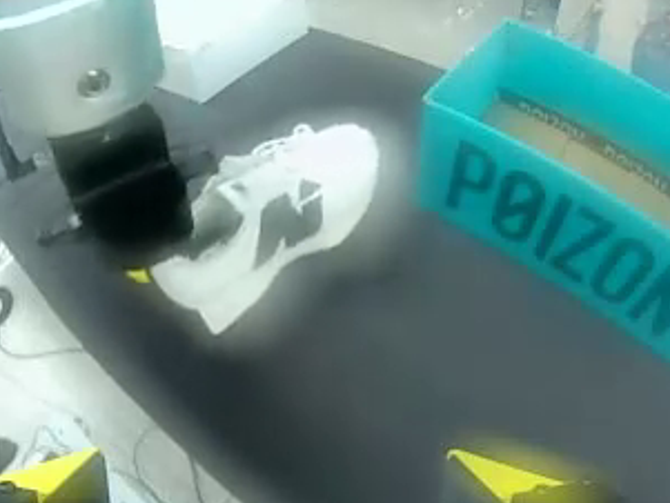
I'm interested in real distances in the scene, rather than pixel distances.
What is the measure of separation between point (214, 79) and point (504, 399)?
2.109 feet

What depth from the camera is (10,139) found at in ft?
2.44

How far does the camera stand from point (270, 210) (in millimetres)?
427

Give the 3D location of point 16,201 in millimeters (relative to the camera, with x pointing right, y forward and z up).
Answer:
(-511, 635, 92)

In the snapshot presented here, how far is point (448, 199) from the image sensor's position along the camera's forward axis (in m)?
0.55

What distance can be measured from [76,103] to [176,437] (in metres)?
0.35

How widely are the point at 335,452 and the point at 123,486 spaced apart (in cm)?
85.9

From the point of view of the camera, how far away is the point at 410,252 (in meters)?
0.55

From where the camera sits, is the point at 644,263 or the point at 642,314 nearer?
the point at 644,263

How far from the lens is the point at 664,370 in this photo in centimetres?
44.7

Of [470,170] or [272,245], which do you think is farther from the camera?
[470,170]

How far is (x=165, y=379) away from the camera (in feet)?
1.51

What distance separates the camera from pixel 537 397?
1.446 feet

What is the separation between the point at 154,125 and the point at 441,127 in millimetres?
315

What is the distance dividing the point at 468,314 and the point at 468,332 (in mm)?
21

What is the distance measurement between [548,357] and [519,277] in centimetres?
10.4

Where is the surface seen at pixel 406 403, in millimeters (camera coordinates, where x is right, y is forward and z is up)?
(72, 443, -148)

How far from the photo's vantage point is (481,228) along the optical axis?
541mm

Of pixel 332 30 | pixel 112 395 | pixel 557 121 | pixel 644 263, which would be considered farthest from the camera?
pixel 332 30

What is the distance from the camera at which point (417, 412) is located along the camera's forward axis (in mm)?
438

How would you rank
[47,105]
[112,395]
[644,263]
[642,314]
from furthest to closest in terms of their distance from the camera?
1. [112,395]
2. [642,314]
3. [644,263]
4. [47,105]

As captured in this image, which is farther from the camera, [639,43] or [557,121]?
[639,43]

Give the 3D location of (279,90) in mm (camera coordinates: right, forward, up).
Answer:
(-88, 752, 271)
